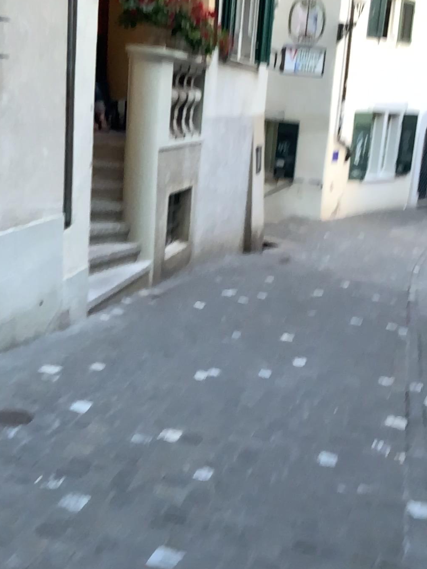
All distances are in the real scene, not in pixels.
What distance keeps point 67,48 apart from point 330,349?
9.09 ft

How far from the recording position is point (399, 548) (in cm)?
245

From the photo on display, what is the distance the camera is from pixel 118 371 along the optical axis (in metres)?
3.98

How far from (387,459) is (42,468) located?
1567 mm

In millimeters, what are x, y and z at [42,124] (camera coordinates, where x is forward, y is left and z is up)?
(4148, 1054, 986)

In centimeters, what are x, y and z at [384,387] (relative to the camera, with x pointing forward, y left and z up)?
(430, -108, -65)

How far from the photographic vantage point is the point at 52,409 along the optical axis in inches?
130

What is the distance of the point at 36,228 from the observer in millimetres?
4262

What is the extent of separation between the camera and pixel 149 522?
2423 mm

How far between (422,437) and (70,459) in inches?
71.1

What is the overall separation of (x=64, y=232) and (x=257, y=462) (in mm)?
2327

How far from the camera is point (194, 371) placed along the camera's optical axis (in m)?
4.15

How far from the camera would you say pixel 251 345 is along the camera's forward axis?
15.9 feet

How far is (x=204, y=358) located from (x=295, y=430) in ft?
3.72

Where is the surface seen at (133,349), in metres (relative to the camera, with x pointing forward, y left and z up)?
(4.45, 0.51, -0.42)

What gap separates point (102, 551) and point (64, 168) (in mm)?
2870

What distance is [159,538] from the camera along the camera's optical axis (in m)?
2.34

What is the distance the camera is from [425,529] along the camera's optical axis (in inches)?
103
